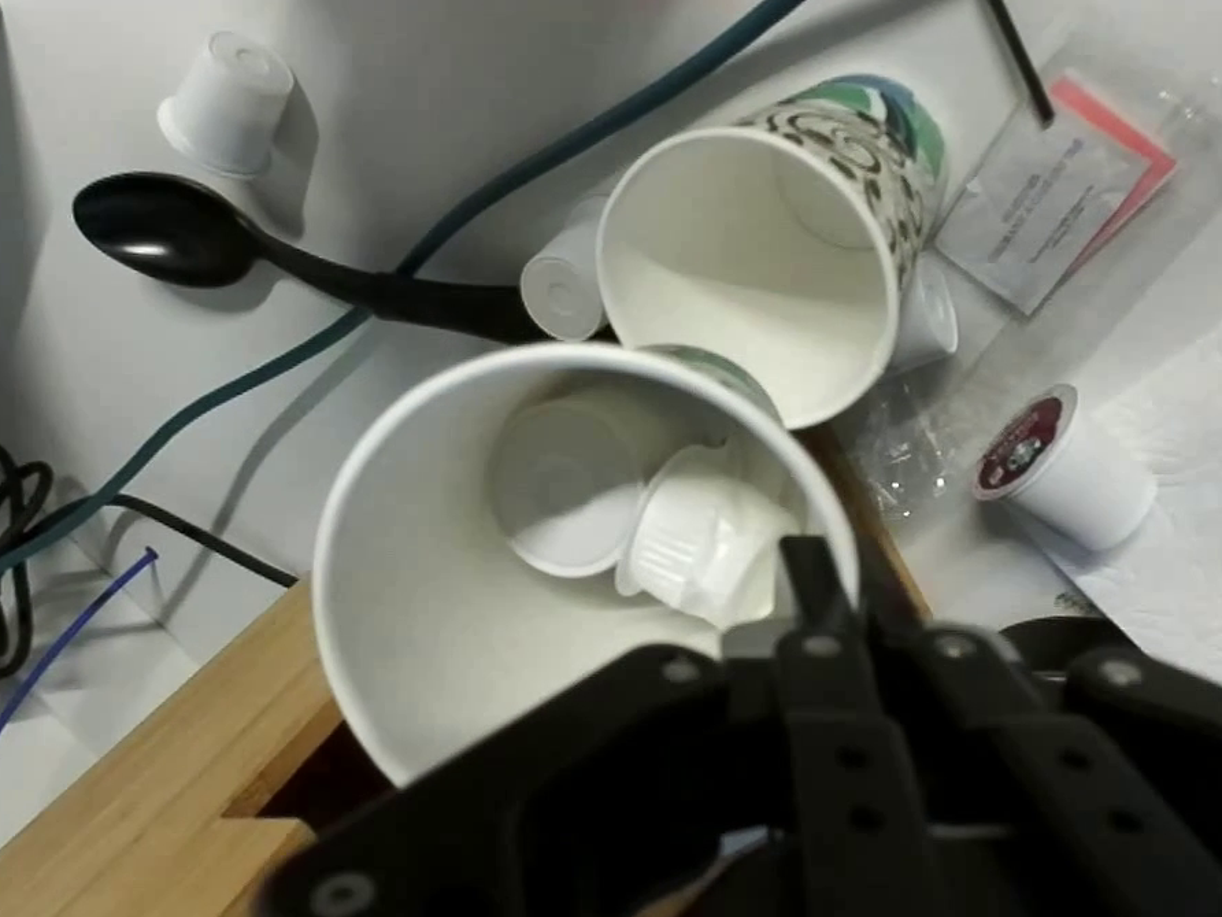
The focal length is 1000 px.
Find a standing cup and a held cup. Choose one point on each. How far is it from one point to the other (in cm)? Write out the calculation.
Standing cup: pixel (767, 276), depth ≈ 29.5 cm
Held cup: pixel (485, 631), depth ≈ 22.0 cm
Difference in the image plane ≈ 11.8 cm
Depth difference = 29.5 - 22.0 = 7.5 cm
Distance = sqrt(difference in the image plane^2 + depth difference^2) = sqrt(11.8^2 + 7.5^2) = 14.0 cm
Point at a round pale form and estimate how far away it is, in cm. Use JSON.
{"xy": [563, 480], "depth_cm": 22.4}
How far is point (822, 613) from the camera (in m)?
0.139
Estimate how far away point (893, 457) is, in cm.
40.6
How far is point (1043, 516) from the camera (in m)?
0.351
